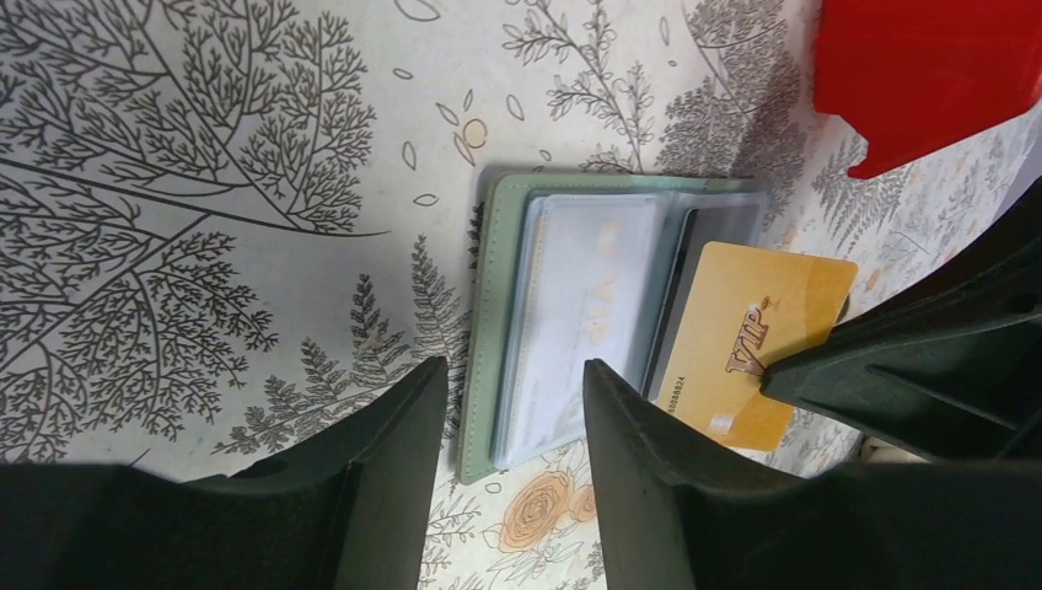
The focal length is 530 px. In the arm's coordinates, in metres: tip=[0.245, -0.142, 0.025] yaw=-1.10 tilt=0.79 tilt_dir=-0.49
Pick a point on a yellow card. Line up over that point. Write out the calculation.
Yellow card: pixel (764, 298)
Going straight down, the gripper lands at: (488, 347)
Error right in the image ≈ 0.092 m
Error up in the image ≈ 0.002 m
Image right, in the arm's axes = (cos(yaw), sin(yaw)) = (cos(-1.10), sin(-1.10)) = (0.454, -0.891)
Image up, in the arm's axes = (-sin(yaw), cos(yaw)) = (0.891, 0.454)
Move = error right · image right + error up · image up = 0.092 · (0.454, -0.891) + 0.002 · (0.891, 0.454) = (0.044, -0.081) m
New position = tip + move = (0.245, -0.142) + (0.044, -0.081) = (0.289, -0.223) m
Distance to move = √(0.044² + (-0.081)²) = 0.092 m
Lined up to begin with (within 0.02 m)? 0.092 ≥ 0.02, so no
